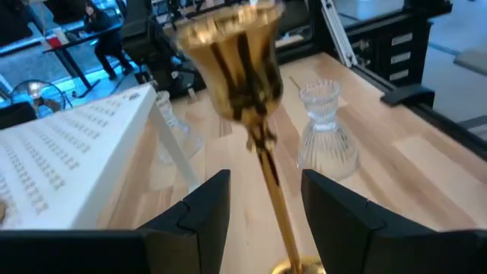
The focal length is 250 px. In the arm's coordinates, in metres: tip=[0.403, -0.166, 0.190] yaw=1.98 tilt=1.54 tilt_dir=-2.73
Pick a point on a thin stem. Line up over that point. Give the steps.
Thin stem: pixel (268, 183)
Spot straight below the gripper: (268, 182)
Gap right in the picture ≈ 0.000 m
Gap up in the picture ≈ 0.002 m
Picture right, in the arm's axes = (cos(yaw), sin(yaw)) = (cos(1.98), sin(1.98)) = (-0.398, 0.917)
Picture up, in the arm's axes = (-sin(yaw), cos(yaw)) = (-0.917, -0.398)
Move = gap right × picture right + gap up × picture up = 0.000 × (-0.398, 0.917) + 0.002 × (-0.917, -0.398) = (-0.002, -0.001) m
Goal = tip + move = (0.403, -0.166) + (-0.002, -0.001) = (0.401, -0.167) m
Distance to move = √((-0.002)² + (-0.001)²) = 0.002 m
Lined up before the move (within 0.02 m)? 0.002 < 0.02, so yes
